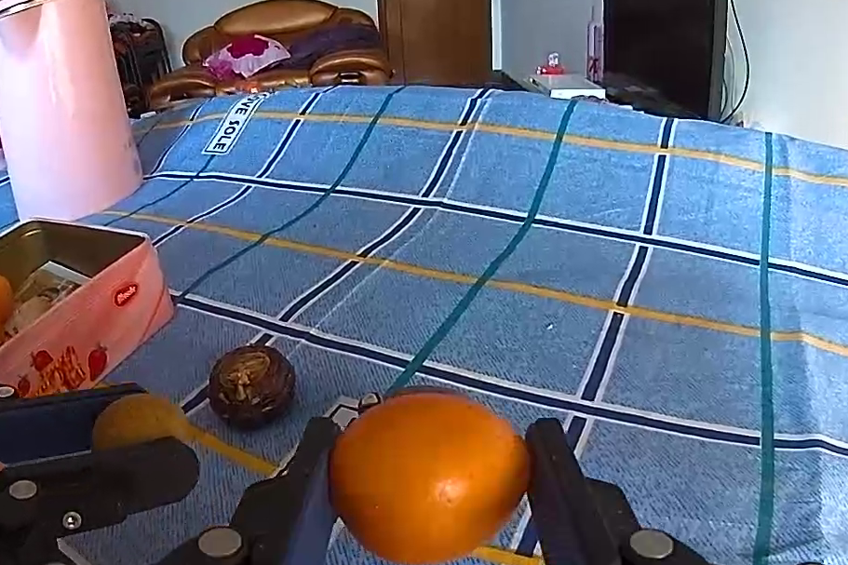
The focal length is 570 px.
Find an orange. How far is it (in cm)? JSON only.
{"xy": [430, 474], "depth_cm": 9.6}
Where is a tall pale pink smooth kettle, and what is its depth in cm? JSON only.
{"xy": [52, 71], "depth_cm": 38.7}
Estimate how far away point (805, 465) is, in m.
0.176
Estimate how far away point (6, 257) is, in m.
0.316
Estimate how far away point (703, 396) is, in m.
0.223
